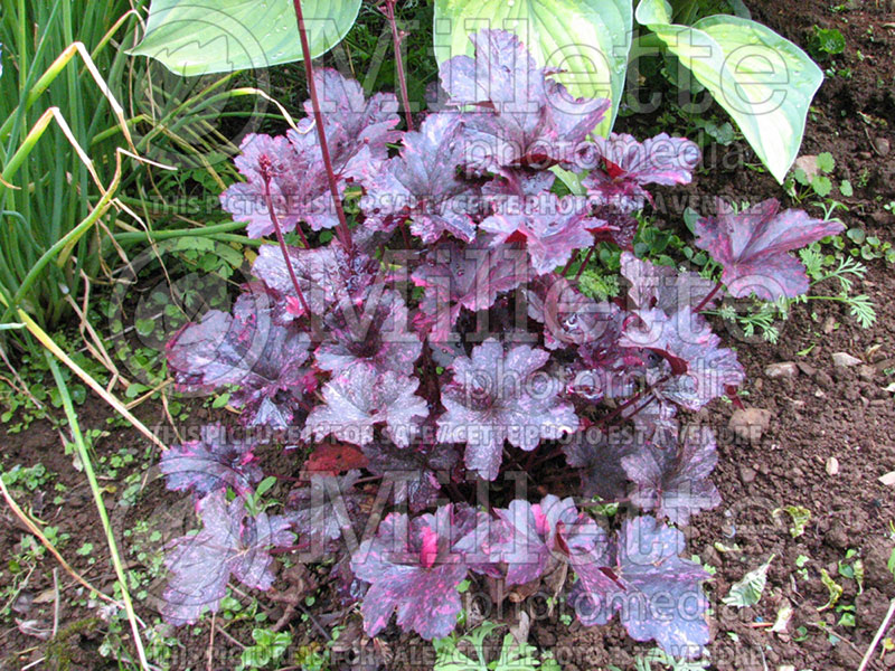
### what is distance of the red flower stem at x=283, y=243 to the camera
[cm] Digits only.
57.2

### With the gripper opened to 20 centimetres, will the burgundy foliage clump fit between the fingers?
no

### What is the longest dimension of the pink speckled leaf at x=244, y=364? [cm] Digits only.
8.5

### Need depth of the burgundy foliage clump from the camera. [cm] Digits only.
59.4

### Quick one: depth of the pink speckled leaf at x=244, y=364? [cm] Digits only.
61.5

